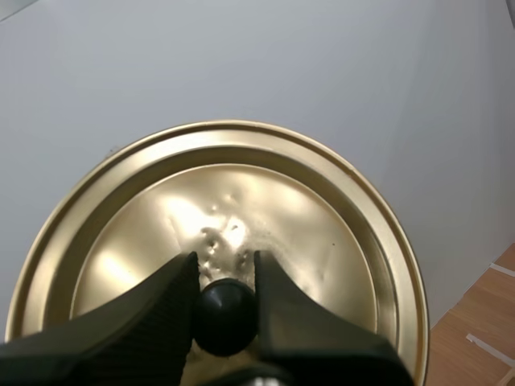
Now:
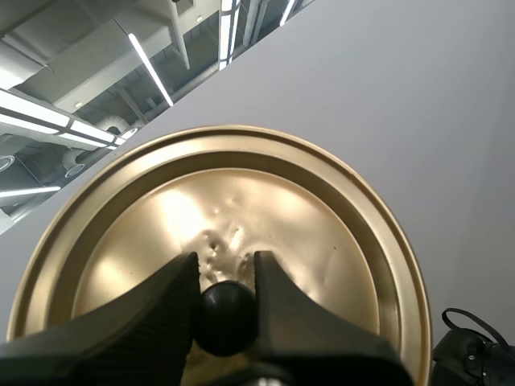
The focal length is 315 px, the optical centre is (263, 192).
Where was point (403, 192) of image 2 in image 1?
[322, 139]
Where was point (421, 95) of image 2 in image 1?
[344, 33]
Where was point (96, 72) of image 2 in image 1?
out of view
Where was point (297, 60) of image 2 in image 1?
out of view
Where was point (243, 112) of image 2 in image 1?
[135, 28]
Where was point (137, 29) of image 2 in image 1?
out of view
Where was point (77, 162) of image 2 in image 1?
out of view
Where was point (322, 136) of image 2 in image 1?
[234, 68]
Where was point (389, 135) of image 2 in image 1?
[310, 75]
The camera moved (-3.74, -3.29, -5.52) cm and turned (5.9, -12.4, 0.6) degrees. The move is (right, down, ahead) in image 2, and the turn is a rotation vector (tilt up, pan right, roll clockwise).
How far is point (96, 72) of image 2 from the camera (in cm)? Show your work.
Match in image 1: out of view, so can't triangulate
Depth ≈ 301.9 cm
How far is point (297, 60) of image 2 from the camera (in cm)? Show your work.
Match in image 1: out of view, so can't triangulate
Depth ≈ 45.7 cm
